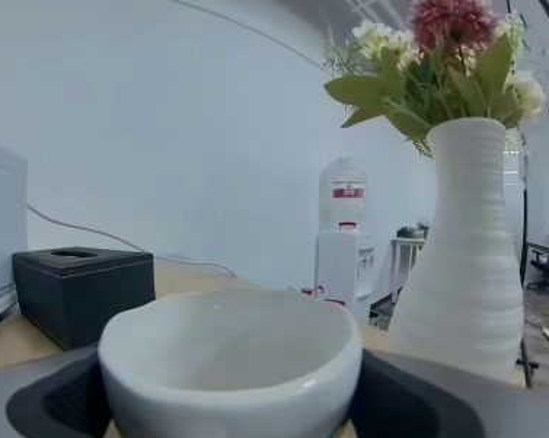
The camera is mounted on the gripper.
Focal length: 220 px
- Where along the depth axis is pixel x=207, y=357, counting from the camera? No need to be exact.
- Around 9 cm
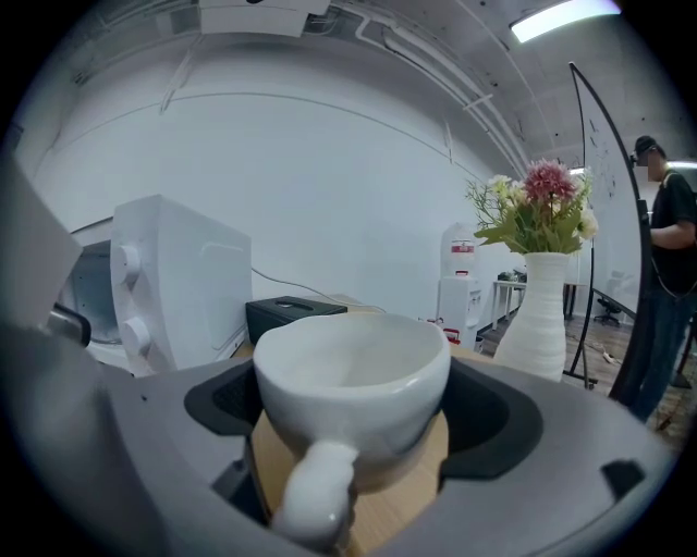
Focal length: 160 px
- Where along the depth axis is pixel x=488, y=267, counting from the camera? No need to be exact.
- Around 192 cm
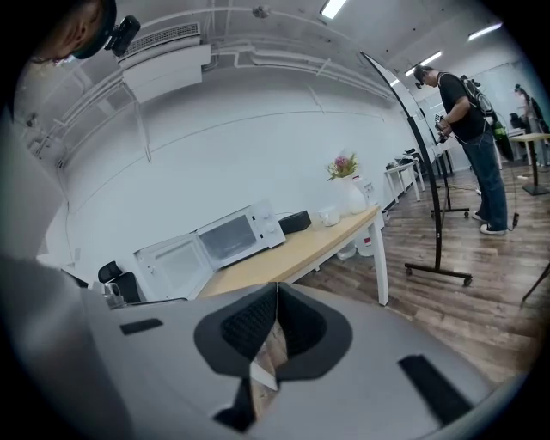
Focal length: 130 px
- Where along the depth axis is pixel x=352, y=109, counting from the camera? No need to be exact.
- Around 213 cm
